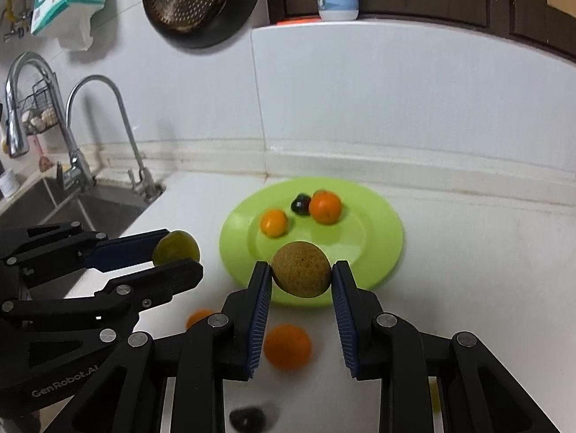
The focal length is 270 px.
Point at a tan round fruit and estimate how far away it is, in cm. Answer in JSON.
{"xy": [302, 268], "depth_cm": 10.8}
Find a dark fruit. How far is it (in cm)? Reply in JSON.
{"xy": [248, 420], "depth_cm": 14.3}
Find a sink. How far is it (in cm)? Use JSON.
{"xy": [90, 208], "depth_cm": 46.2}
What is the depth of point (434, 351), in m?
0.063
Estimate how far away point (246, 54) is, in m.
0.369
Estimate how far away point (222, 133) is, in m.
0.466
